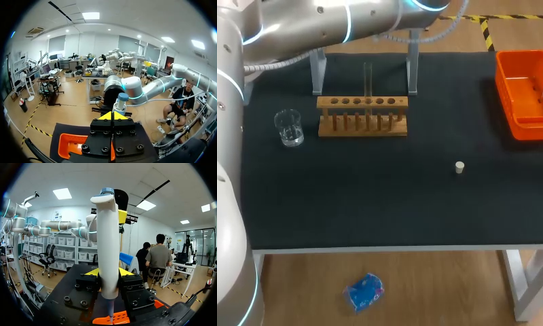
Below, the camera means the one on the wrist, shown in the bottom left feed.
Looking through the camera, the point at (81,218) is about 2.59 m away.
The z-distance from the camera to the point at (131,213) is 3.04 m.
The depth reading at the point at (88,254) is 2.18 m.
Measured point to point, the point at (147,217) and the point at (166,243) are 2.24 m apart.
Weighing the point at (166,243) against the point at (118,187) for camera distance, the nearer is the point at (118,187).
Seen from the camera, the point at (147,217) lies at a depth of 3.26 m.
